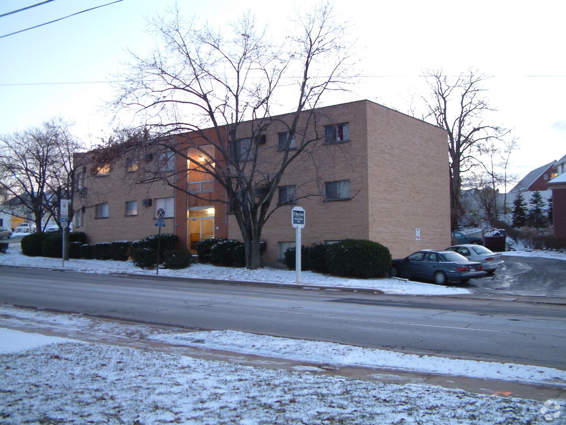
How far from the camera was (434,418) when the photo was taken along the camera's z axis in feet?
15.2

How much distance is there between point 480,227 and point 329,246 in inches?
1277

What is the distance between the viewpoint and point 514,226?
56438 millimetres

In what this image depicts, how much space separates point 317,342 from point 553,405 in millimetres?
4031

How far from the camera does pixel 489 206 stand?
59.6m

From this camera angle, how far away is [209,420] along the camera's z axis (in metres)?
4.46

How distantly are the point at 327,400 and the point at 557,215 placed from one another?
132ft

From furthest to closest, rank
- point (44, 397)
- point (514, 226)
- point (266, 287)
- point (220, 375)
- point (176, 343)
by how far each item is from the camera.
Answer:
point (514, 226) → point (266, 287) → point (176, 343) → point (220, 375) → point (44, 397)

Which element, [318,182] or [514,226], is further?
[514,226]

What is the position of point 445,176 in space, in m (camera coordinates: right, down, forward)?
(9.94, -2.20, 30.73)

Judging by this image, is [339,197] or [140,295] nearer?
[140,295]

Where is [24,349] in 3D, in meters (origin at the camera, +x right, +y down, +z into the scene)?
(-3.74, 1.98, 7.29)

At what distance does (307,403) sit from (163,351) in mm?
3601

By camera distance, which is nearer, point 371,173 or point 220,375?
point 220,375

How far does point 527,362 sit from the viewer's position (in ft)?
24.4

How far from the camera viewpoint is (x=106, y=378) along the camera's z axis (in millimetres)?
5797

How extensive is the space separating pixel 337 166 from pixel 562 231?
76.8 ft

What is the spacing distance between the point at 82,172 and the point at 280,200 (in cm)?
1262

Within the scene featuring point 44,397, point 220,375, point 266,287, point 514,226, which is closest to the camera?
point 44,397

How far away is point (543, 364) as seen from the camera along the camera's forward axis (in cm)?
736

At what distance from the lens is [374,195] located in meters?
24.7

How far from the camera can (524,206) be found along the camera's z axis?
62.5m

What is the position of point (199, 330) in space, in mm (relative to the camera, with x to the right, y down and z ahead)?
(-1634, 2322, 9891)
